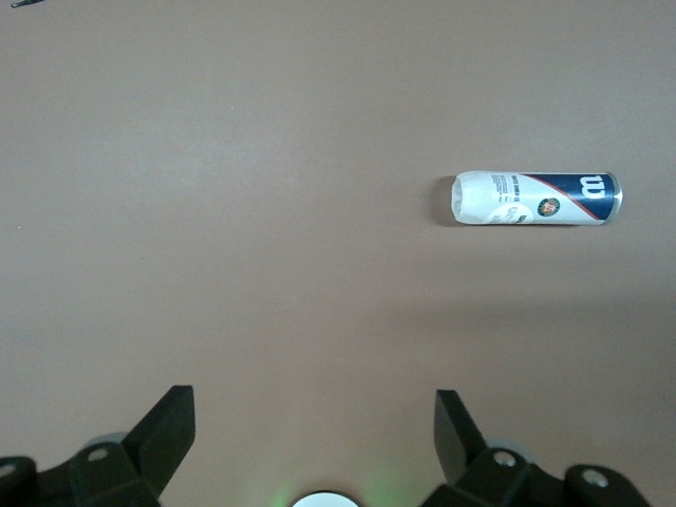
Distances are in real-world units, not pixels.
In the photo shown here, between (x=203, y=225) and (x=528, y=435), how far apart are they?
0.63m

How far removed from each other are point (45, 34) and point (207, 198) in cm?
32.7

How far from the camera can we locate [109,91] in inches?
23.79

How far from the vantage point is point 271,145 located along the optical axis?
0.61 m

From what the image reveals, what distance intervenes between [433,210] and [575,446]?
46.6cm

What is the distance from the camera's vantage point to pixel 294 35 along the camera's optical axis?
0.59 meters

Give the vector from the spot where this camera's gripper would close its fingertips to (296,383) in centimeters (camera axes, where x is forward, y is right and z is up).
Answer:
(50.5, -6.3, -14.4)

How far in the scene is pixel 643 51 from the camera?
592 mm

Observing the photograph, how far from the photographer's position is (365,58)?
0.60 meters

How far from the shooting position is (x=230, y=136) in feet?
2.01

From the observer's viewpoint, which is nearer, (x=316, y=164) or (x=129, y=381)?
(x=316, y=164)

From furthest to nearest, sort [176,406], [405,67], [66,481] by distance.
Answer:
[405,67] → [176,406] → [66,481]

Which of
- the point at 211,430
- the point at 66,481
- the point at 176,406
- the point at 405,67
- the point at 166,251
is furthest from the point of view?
the point at 211,430

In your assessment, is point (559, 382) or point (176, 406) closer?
point (176, 406)

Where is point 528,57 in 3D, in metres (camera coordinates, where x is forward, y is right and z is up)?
(0.595, 0.274, 0.294)

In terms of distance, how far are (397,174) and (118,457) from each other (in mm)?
565

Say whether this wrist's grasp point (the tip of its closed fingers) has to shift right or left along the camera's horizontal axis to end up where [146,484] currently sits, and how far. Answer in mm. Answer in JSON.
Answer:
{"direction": "left", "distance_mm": 31}

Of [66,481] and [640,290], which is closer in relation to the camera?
[66,481]

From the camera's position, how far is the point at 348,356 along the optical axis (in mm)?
661

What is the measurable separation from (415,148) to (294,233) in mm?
225

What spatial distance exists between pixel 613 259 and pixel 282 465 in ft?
2.08

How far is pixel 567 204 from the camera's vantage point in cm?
55.2

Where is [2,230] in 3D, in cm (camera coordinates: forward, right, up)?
(63.5, -53.0, 4.3)

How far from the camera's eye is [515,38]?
59.1cm

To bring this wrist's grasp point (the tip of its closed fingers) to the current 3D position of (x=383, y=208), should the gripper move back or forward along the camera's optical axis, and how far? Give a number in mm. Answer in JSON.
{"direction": "forward", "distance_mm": 463}

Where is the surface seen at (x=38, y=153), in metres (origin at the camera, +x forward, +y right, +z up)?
(0.618, -0.461, 0.159)

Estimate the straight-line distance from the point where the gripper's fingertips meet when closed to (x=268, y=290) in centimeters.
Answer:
49.3
